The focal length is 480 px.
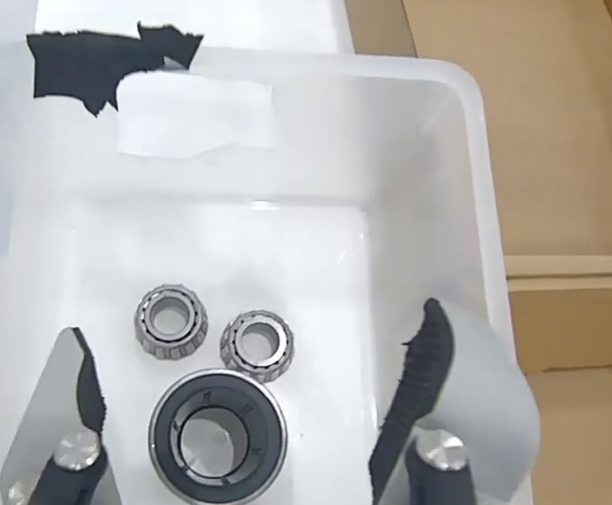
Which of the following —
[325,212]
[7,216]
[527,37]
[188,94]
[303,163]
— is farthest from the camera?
[527,37]

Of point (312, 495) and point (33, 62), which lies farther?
point (312, 495)

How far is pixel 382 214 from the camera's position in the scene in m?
0.28

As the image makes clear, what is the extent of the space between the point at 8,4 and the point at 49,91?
3.492 ft

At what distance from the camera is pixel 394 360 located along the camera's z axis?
0.833ft

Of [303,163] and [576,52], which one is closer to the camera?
[303,163]

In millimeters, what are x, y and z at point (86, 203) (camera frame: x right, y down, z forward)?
(-124, -28, 262)

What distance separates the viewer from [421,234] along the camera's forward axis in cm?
23.4

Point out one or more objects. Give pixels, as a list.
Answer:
- large black-rimmed bearing (216,440)

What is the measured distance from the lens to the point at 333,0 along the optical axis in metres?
0.35

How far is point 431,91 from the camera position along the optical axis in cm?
21.7

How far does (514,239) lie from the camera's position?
0.30 metres

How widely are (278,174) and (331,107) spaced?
2.17 inches

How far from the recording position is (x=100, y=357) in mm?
232

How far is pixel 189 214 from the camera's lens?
0.891ft

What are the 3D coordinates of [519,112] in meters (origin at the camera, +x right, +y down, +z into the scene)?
(0.135, -0.088, 0.337)

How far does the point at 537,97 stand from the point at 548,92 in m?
0.01

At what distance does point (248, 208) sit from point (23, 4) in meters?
1.05
